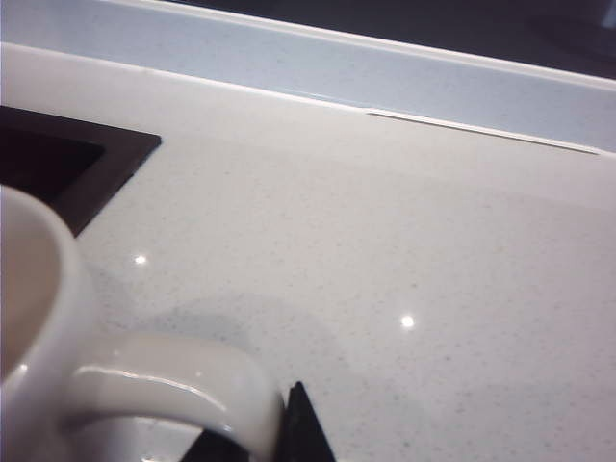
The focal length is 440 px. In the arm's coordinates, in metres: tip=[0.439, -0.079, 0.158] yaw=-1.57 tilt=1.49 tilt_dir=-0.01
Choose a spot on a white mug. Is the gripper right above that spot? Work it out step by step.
White mug: pixel (193, 375)
Spot straight below the gripper: below the image
Offset right in the image ≈ -0.016 m
Offset up in the image ≈ -0.002 m
Image right, in the arm's axes = (cos(yaw), sin(yaw)) = (cos(-1.57), sin(-1.57)) = (0.001, -1.000)
Image up, in the arm's axes = (-sin(yaw), cos(yaw)) = (1.000, 0.001)
Move = offset right × image right + offset up × image up = -0.016 × (0.001, -1.000) + (-0.002) × (1.000, 0.001) = (-0.002, 0.016) m
New position = tip + move = (0.439, -0.079) + (-0.002, 0.016) = (0.437, -0.063) m
Length of the move = √((-0.002)² + 0.016²) = 0.016 m
Lined up (within 0.02 m)? 0.016 < 0.02, so yes
